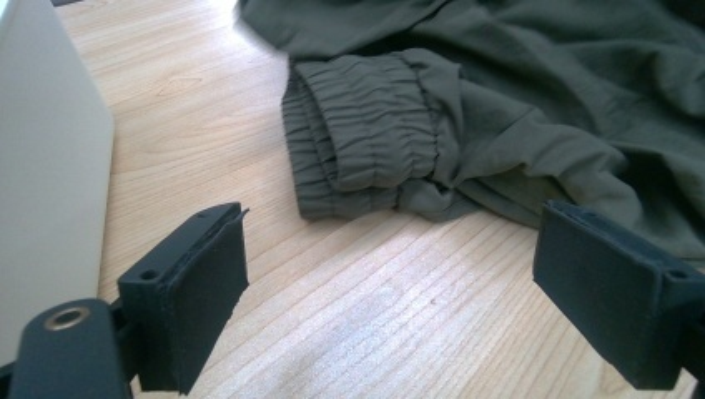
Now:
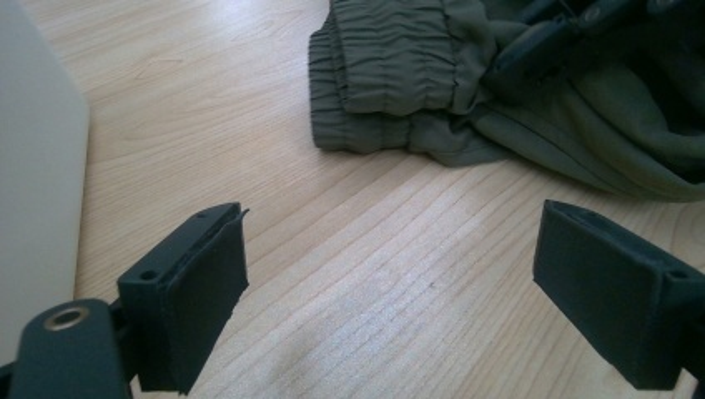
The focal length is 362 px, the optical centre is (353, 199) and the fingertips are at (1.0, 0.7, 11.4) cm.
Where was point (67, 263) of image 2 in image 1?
[89, 266]
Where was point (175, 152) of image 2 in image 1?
[193, 166]
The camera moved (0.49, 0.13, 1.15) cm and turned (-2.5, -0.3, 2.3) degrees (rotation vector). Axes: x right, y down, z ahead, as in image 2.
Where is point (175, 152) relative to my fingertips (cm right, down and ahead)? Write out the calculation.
Same point in image 1: (193, 166)
Lens distortion: small
With the camera's turn undone = (193, 166) rotated by (2.5, 0.3, -2.3) degrees = (193, 157)
Parallax in x = 193 - 175 = 18 px
Pixels from centre = 193 - 353 = -160 px
Depth = (focal length * move right - pixels from centre * move ahead) / parallax = (362 * 0.49 - (-160) * 1.15) / 18 = (177.38 - (-184)) / 18 = 361.38 / 18 = 20.1 cm
Right of the camera = (x - centre x) * depth / focal length = (175 - 353) * 20.1 / 362 = -9.9 cm
Down from the camera = (y - centre y) * depth / focal length = (152 - 199) * 20.1 / 362 = -2.6 cm
From the fingertips = (right, down, depth) - fingertips = (-9.9, -2.6, 20.1) - (1.0, 0.7, 11.4) = (-10.9, -3.3, 8.7) cm
Between the fingers? no
